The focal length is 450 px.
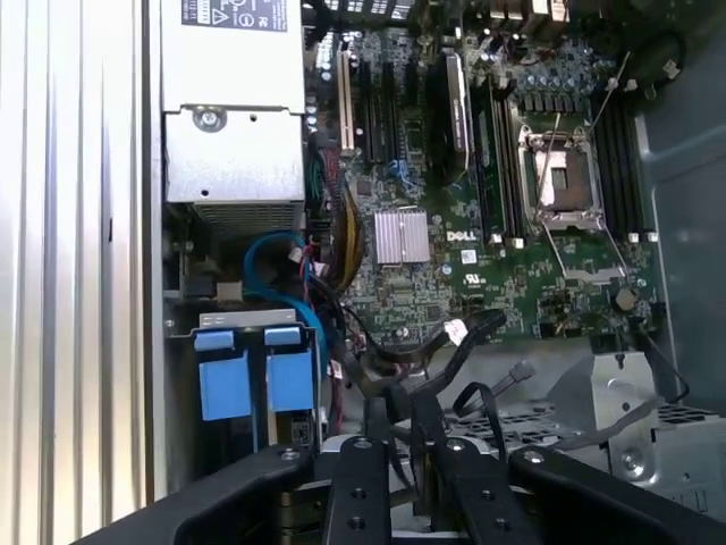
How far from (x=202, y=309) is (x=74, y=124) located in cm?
23.3

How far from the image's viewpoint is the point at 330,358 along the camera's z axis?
26.9 centimetres

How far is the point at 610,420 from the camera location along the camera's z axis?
0.30 meters

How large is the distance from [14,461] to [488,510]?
37.9 centimetres

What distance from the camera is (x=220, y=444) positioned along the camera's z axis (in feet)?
1.03

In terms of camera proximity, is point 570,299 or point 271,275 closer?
point 271,275

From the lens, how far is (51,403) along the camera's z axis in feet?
1.09

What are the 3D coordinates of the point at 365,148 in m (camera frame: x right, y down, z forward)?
(0.002, -0.107, 0.370)

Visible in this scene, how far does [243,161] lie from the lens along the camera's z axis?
0.21 metres

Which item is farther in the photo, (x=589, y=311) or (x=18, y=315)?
(x=589, y=311)

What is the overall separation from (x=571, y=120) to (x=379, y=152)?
0.19m

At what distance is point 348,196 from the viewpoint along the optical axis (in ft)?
0.93

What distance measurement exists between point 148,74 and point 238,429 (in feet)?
0.77

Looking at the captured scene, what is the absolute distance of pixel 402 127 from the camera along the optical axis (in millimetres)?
380

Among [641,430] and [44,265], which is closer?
[641,430]

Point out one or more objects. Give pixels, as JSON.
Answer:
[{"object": "black disk wire", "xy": [401, 401]}]

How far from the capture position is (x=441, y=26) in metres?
0.34

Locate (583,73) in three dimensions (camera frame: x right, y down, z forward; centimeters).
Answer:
(20.7, -19.3, 41.8)
